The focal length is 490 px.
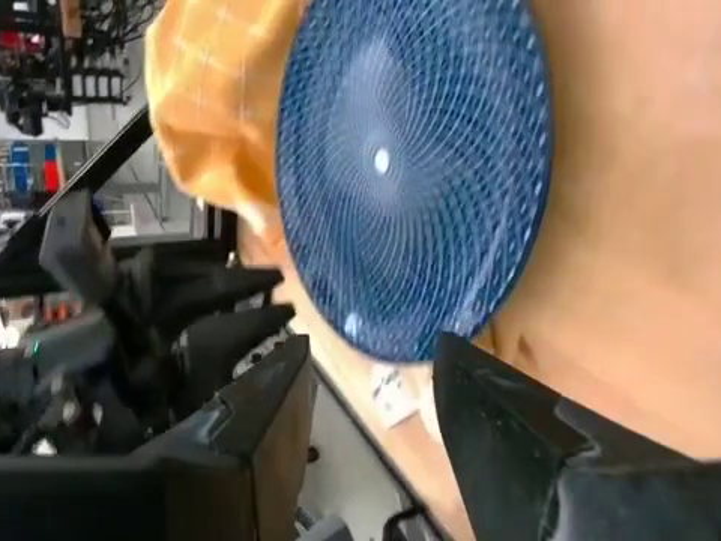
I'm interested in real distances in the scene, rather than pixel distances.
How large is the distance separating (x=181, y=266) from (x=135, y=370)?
0.062m

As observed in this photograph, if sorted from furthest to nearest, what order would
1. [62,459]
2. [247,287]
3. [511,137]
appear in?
[247,287] > [511,137] > [62,459]

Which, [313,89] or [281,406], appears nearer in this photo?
[281,406]

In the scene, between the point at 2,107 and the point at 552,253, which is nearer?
the point at 552,253

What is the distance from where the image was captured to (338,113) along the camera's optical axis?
279 mm

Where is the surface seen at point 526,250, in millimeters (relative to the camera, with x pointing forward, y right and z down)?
(185, 61, -8)

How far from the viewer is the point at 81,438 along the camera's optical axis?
21.9cm

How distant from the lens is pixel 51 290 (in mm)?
451

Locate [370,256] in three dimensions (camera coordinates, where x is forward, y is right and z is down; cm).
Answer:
(27.8, 0.5, -0.8)

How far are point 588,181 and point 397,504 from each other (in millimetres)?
230

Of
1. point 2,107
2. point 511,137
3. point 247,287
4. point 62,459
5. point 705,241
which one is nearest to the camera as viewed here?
point 62,459

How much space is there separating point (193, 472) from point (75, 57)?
210.7cm

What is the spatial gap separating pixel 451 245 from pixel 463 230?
1.1 cm

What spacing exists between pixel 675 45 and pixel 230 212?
1.478 feet

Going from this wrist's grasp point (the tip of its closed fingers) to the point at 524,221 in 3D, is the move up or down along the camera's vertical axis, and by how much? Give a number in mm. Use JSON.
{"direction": "up", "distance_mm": 36}

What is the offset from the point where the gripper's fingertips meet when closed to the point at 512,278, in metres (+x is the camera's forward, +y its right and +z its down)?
(0.081, 0.054, -0.015)

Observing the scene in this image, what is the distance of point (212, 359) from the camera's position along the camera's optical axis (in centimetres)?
27.5

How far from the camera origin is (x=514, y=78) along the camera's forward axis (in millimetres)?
182

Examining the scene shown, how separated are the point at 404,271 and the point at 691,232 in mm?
129

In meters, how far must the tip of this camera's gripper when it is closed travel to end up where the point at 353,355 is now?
0.232

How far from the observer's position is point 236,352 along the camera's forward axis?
278 mm

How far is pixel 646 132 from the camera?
0.157 metres

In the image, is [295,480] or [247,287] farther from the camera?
[247,287]

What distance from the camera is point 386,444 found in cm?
31.5

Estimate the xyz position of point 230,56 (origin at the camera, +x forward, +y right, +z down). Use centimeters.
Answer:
(31.4, -8.5, -14.0)

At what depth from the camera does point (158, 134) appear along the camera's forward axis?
37.8 cm

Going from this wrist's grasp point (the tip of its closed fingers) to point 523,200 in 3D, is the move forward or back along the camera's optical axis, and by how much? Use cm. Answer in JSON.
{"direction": "forward", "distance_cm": 7.4}
